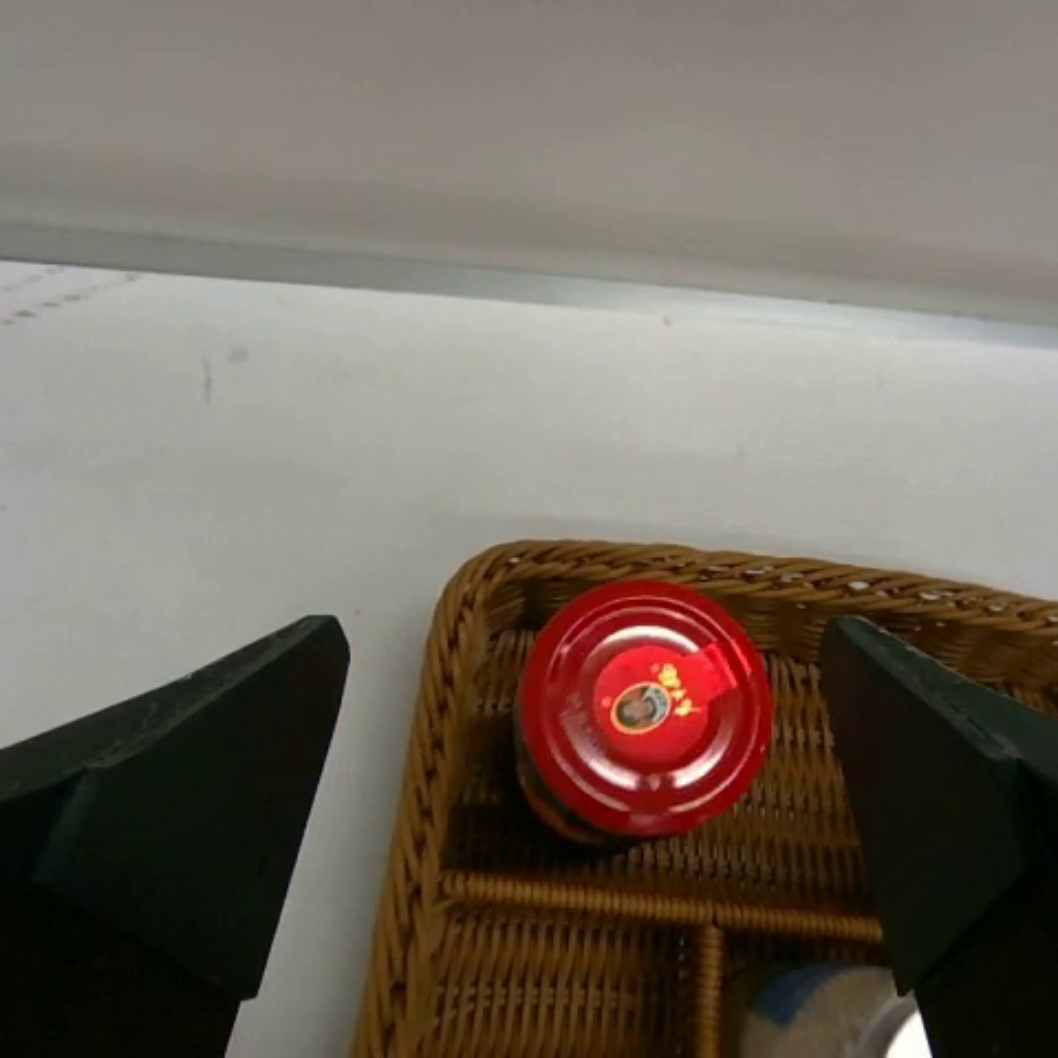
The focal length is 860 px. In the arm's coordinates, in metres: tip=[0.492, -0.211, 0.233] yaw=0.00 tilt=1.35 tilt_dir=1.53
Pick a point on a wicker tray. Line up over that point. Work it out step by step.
Wicker tray: pixel (519, 942)
Where the gripper would land: (541, 738)
Offset right in the picture: about 0.006 m (measured in the arm's xy plane; from this camera angle, the point appears left of the landing spot)
Offset up in the picture: about -0.042 m
Picture right, in the arm's axes = (cos(yaw), sin(yaw)) = (cos(0.00), sin(0.00)) = (1.000, 0.000)
Picture up, in the arm's axes = (-sin(yaw), cos(yaw)) = (0.000, 1.000)
Move = offset right * picture right + offset up * picture up = 0.006 * (1.000, 0.000) + (-0.042) * (0.000, 1.000) = (0.006, -0.042) m
Goal = tip + move = (0.492, -0.211) + (0.006, -0.042) = (0.498, -0.253) m
Distance to move = sqrt(0.006^2 + (-0.042)^2) = 0.042 m
Already lined up (within 0.02 m)? 0.042 >= 0.02, so no
